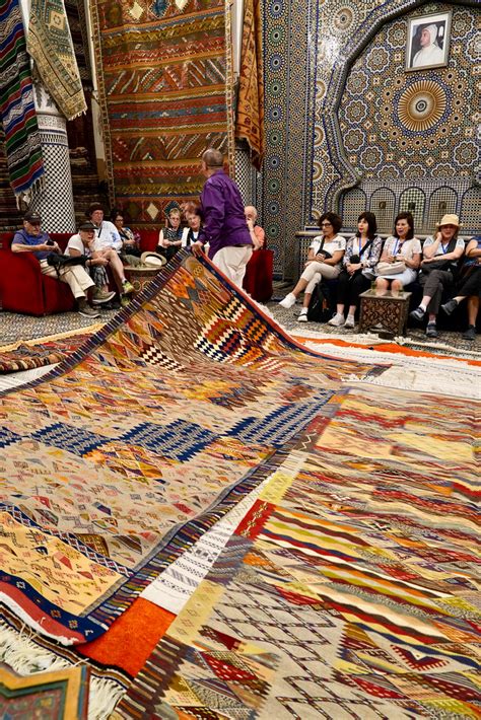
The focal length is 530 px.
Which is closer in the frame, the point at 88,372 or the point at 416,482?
the point at 416,482

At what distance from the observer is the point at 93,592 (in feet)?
3.42

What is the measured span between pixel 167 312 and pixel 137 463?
1.33 metres

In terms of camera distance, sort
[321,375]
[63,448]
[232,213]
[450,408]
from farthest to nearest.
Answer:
[232,213] → [321,375] → [450,408] → [63,448]

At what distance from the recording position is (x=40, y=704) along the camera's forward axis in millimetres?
810

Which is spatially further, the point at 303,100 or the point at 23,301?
the point at 303,100

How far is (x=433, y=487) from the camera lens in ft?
4.75

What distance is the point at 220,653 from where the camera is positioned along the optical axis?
897 millimetres

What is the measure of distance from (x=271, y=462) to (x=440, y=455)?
0.53m

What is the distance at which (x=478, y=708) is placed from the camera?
2.62ft

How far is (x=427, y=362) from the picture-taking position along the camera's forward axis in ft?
10.8

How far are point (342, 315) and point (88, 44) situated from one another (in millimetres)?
5533

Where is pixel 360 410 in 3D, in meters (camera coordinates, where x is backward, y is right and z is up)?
(-2.06, 0.47, -0.20)

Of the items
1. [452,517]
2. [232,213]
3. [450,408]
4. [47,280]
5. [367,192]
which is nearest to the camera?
[452,517]

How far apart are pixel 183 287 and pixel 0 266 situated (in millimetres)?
3465

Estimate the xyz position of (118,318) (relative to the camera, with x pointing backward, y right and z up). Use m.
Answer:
(-2.56, -0.59, 0.20)

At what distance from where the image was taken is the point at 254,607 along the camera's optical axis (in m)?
1.00

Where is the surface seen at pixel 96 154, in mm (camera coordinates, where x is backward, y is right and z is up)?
(-7859, -2125, 3041)

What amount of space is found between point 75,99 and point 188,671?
6.46m

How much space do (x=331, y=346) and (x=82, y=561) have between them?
2.91 metres

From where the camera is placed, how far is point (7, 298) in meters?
5.57

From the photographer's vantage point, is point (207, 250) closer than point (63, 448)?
No

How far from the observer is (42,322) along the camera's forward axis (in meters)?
5.04
